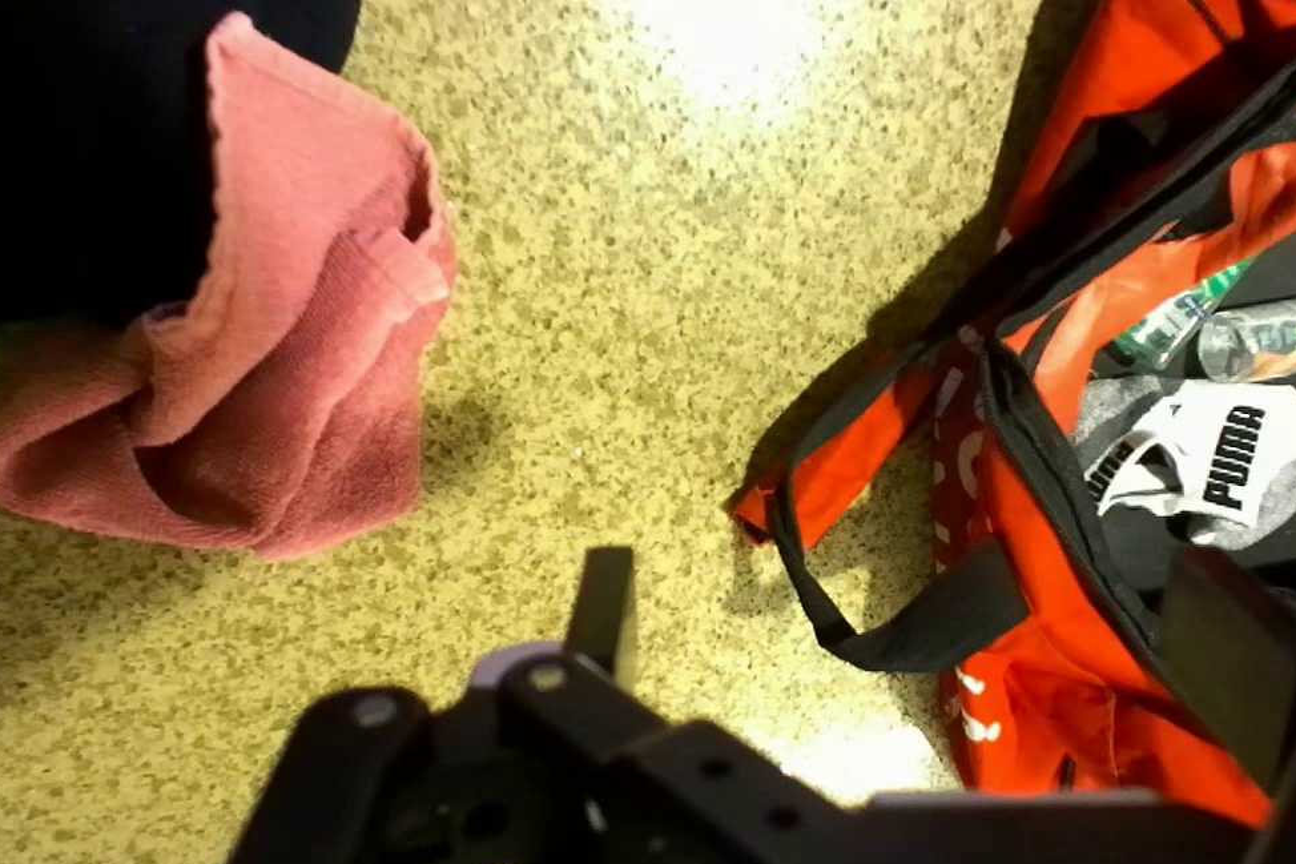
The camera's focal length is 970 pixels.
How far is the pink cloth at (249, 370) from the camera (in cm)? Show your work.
Actual span ≈ 16.6 cm
Edge pixels: (149, 539), (402, 117)
Apparent span = √((402 − 149)² + (539 − 117)²) = 492 px
Depth = focal length × actual span / apparent span = 970 × 16.6 / 492 = 32.7 cm
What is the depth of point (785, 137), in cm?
39.6
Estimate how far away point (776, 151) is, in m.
0.397
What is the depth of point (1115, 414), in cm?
45.6
